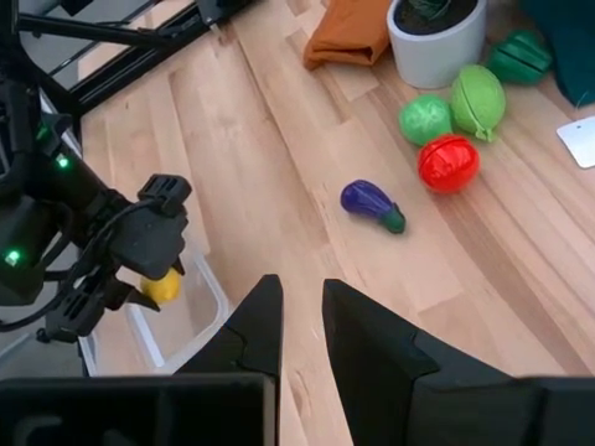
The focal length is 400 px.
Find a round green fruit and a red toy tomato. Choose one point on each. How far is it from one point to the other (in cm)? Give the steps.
Round green fruit: pixel (479, 93), depth ≈ 39.0 cm
Red toy tomato: pixel (449, 160), depth ≈ 36.9 cm
Offset across the image ≈ 8.0 cm
Depth offset = 39.0 - 36.9 = 2.1 cm
Straight-line distance = sqrt(offset across the image^2 + depth offset^2) = sqrt(8.0^2 + 2.1^2) = 8.3 cm
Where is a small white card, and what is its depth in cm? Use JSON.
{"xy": [586, 135], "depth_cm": 37.0}
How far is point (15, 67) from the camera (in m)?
0.284
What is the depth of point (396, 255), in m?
0.401
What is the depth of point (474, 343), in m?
0.341
